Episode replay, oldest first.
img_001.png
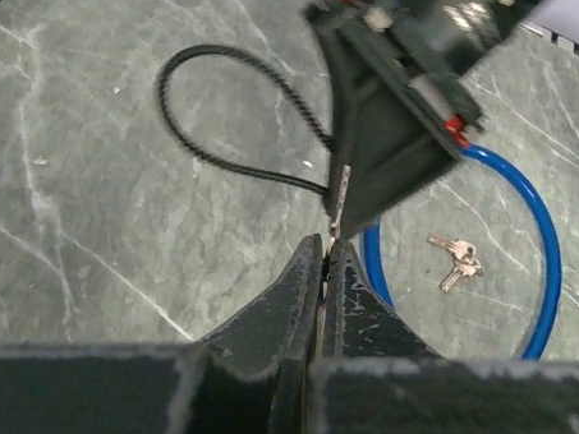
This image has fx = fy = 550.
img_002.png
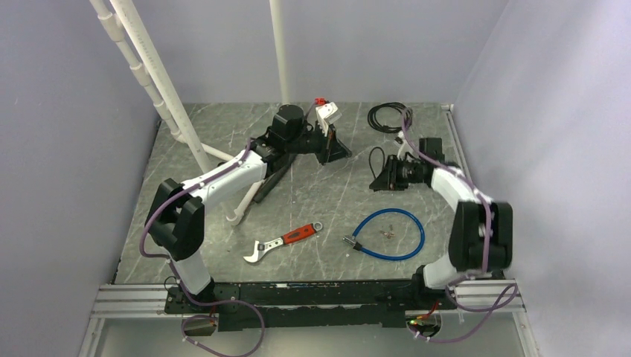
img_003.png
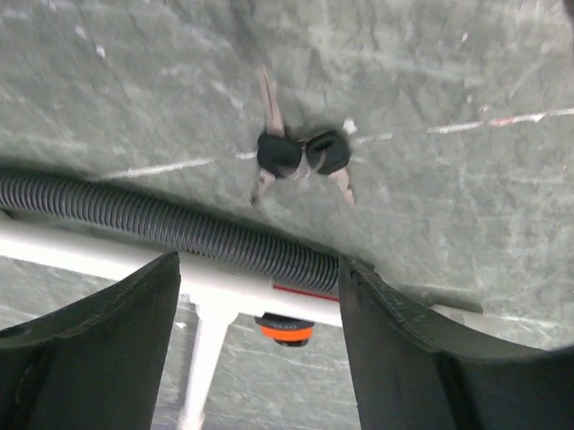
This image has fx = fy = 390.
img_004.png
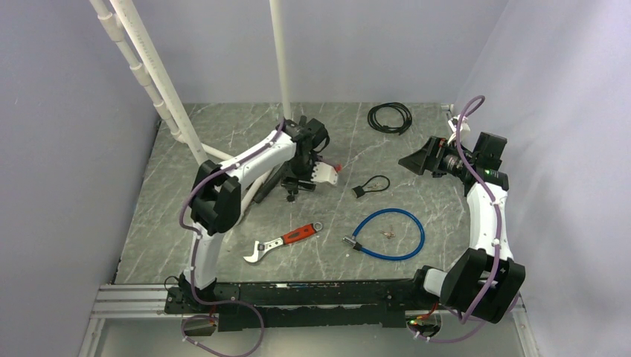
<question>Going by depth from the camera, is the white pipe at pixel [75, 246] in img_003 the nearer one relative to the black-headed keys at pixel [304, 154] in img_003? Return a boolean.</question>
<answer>false</answer>
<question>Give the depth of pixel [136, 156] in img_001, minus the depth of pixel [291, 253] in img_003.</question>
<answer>16.5 cm</answer>
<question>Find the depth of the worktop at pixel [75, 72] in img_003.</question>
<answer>18.3 cm</answer>
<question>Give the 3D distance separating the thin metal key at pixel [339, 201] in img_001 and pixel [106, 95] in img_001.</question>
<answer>22.2 cm</answer>
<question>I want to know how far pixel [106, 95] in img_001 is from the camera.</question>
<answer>42.5 cm</answer>
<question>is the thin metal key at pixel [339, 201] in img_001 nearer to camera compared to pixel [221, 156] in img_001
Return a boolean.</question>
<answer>true</answer>
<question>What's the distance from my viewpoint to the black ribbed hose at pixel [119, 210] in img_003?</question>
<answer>22.7 cm</answer>
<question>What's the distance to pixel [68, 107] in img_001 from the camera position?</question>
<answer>41.5 cm</answer>
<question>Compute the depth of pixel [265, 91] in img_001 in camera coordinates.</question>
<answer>45.6 cm</answer>
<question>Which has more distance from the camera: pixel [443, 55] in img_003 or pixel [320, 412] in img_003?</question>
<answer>pixel [320, 412] in img_003</answer>
